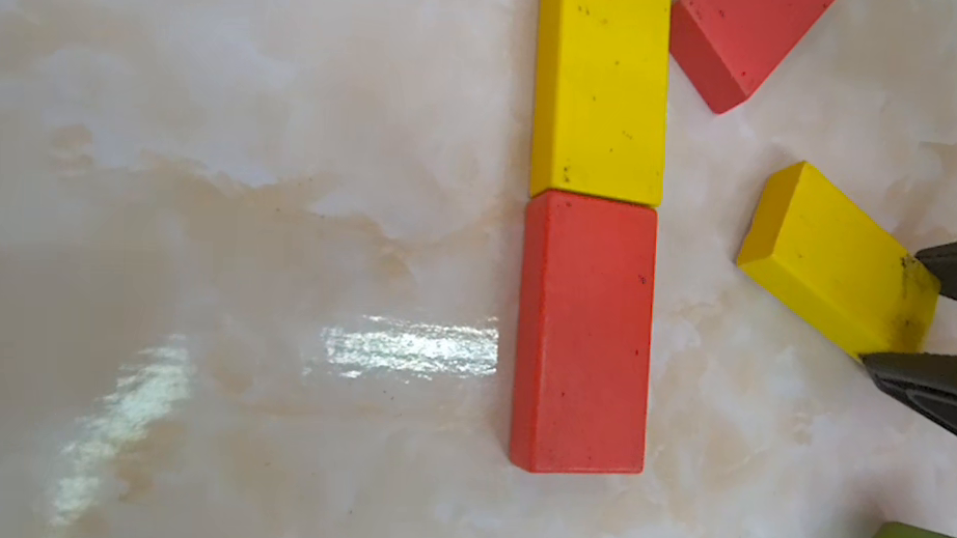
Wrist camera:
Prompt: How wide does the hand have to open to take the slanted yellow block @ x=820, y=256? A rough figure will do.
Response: 32 millimetres.

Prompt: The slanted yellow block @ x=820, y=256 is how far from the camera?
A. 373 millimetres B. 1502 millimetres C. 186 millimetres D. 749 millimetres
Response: C.

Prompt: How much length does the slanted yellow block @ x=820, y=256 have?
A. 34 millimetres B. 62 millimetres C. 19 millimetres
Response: B.

